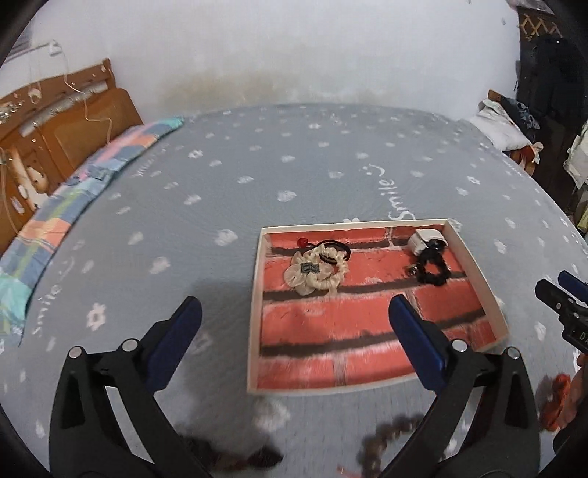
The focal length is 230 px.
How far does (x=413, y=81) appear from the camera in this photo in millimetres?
1047

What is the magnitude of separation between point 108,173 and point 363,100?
1.372 m

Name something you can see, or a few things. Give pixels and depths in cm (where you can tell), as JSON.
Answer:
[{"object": "brown wooden headboard", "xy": [65, 121]}, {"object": "brown beaded strand", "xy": [382, 437]}, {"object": "cream fabric scrunchie", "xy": [316, 274], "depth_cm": 29.4}, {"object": "red bead", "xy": [303, 242], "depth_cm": 35.3}, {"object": "patchwork pastel blanket", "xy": [55, 217]}]

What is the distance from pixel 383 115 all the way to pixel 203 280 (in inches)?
43.76

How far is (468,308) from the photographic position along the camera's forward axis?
24.5 cm

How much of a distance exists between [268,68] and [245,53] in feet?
0.546

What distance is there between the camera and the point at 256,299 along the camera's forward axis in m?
0.264

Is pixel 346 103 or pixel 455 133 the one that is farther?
pixel 346 103

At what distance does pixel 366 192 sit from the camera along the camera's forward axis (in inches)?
18.47

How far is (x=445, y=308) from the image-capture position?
253 millimetres

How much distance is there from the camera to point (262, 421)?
0.174 meters

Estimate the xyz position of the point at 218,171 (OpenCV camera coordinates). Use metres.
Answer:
(-0.204, -0.171, 0.576)

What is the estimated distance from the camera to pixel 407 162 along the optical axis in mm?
574

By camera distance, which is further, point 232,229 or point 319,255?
point 232,229

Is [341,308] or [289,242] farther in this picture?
[289,242]

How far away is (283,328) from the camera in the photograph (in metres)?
0.259

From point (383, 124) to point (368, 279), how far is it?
81.1 centimetres

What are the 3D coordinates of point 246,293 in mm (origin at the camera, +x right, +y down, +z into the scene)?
(-64, 81, 300)
